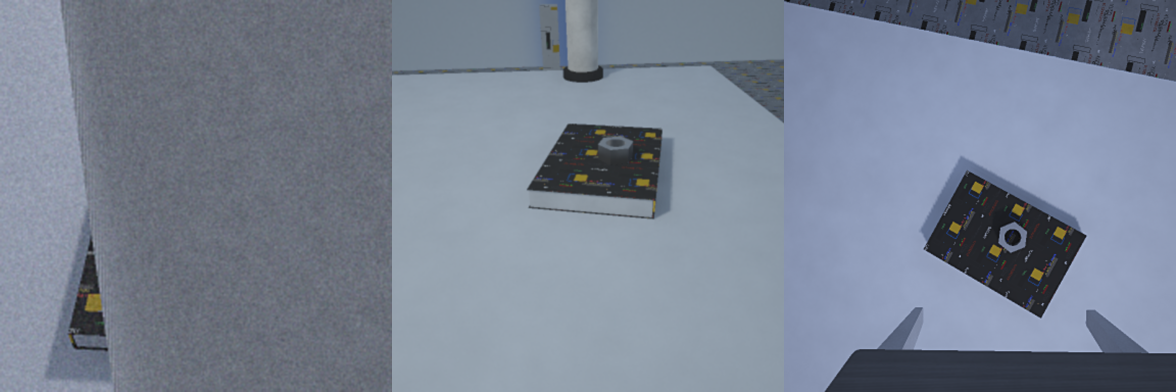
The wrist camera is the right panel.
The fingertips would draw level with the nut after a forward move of 283 mm.
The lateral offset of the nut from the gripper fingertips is 39 mm right.
